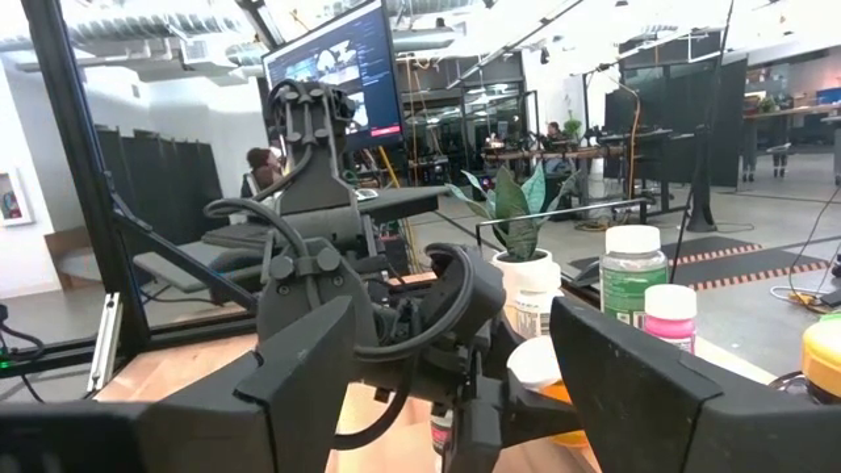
<question>Pushing a blind up over this picture from the bottom, which disappears first: the small white bottle near (539, 283) or the white round lid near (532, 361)?</question>
<answer>The white round lid</answer>
<question>From the camera's view, which side of the gripper is the white round lid on, right or left?</question>
<answer>Right</answer>
